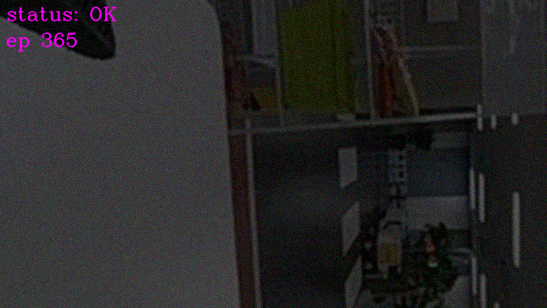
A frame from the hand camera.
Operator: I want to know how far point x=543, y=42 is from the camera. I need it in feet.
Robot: approximately 5.0 feet
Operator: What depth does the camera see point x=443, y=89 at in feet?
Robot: approximately 6.7 feet
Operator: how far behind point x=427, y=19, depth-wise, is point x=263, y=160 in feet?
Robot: approximately 4.8 feet
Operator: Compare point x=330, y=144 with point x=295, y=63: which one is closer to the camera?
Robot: point x=295, y=63
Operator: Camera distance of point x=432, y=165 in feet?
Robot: approximately 25.6 feet
